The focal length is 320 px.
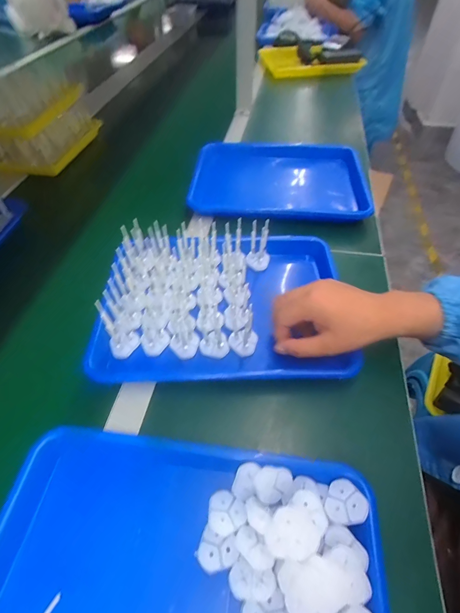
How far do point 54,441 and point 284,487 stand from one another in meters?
0.231

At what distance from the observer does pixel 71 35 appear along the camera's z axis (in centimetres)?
146.1

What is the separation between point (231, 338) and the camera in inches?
16.44

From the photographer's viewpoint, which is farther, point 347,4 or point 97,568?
point 347,4

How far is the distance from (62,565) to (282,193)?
75.7 centimetres

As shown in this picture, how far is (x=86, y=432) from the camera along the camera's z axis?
0.334 meters

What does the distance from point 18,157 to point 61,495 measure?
698mm

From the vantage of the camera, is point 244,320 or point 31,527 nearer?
point 31,527

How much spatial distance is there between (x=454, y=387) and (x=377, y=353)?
29.8cm

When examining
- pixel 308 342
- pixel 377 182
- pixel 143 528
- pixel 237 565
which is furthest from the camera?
pixel 377 182

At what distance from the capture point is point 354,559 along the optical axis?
25.9 cm

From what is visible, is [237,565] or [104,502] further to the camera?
[104,502]

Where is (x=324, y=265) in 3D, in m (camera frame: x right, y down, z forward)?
(0.152, -0.067, 0.524)

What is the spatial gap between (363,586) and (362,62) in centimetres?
130.2

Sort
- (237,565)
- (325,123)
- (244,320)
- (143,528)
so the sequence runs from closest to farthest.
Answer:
(237,565)
(143,528)
(244,320)
(325,123)

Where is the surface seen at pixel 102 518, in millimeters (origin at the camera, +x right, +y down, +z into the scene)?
(-120, 200, 306)

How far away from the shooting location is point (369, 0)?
1245 millimetres

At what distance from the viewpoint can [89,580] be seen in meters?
0.281

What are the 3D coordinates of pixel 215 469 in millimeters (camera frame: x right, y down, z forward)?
(-15, 165, 329)

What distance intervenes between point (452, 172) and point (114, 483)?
262.3 cm

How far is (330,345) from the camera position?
0.364 metres

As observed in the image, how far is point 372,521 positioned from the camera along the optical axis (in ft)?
0.922

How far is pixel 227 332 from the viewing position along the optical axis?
43.6cm
